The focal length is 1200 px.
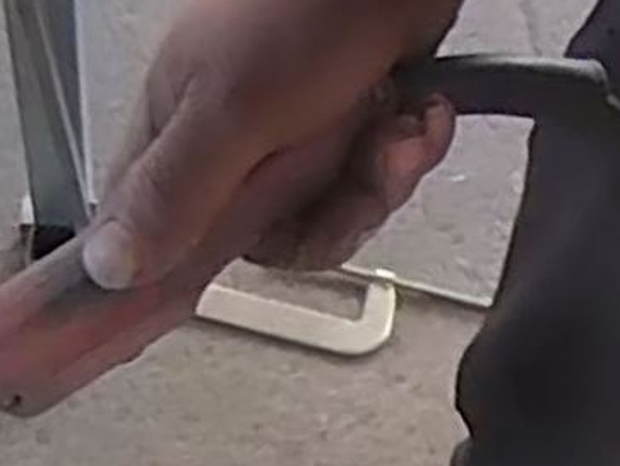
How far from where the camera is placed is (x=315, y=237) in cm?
35.2

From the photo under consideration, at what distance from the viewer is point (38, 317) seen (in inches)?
13.06

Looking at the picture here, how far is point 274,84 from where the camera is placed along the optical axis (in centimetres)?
30.8

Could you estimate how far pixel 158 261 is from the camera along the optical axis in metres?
0.324

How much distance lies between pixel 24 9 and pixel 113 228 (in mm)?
648

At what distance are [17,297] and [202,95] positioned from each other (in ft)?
0.265

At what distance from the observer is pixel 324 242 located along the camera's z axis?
0.350m

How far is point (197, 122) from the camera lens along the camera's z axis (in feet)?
1.008

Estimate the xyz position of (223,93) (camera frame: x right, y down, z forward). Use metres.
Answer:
(-0.022, -0.036, 0.306)

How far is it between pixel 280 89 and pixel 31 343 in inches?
3.92

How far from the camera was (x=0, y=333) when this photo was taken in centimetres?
33.4

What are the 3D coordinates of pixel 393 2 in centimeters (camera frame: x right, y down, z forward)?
(2.3, -6.3, 32.9)

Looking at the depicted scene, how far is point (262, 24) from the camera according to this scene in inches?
12.11

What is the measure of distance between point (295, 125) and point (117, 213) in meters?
0.054

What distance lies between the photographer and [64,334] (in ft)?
1.101

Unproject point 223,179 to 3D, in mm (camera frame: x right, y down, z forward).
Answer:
(-23, -14, 316)
